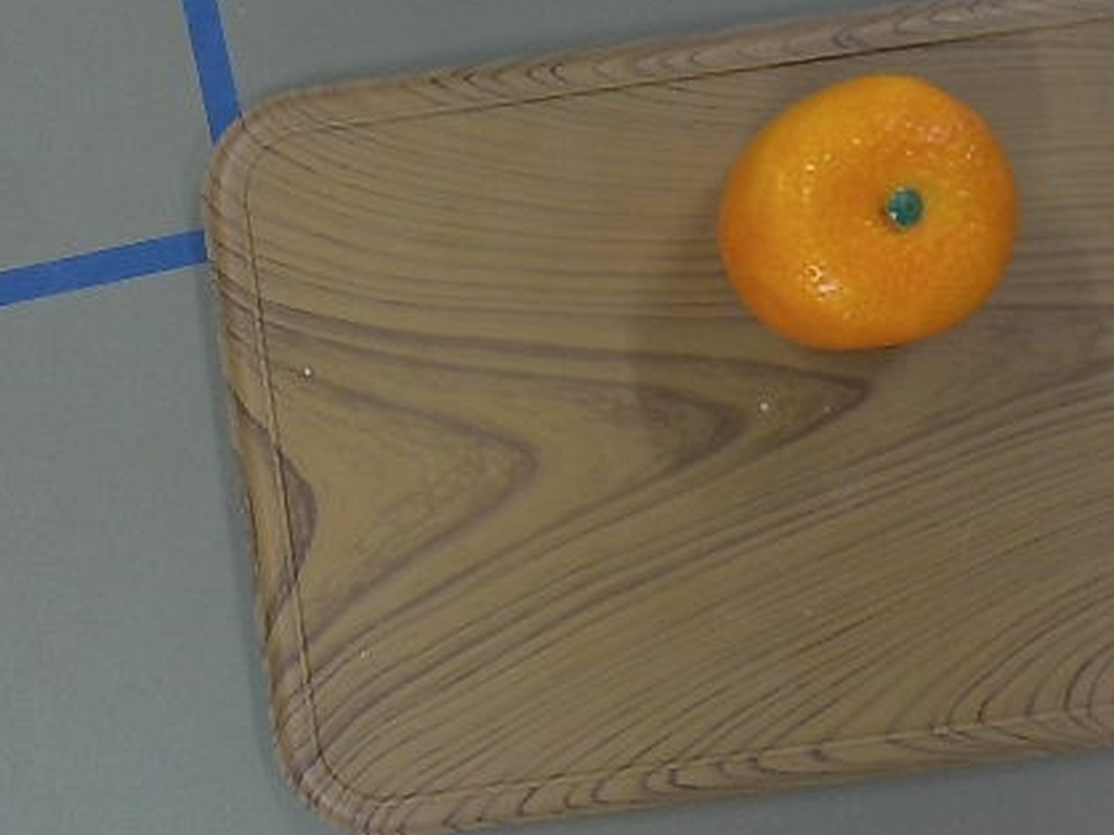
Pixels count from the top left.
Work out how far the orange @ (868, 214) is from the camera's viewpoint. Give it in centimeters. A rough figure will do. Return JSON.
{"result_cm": 31}
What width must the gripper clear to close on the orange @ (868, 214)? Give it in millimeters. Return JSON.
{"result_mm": 73}
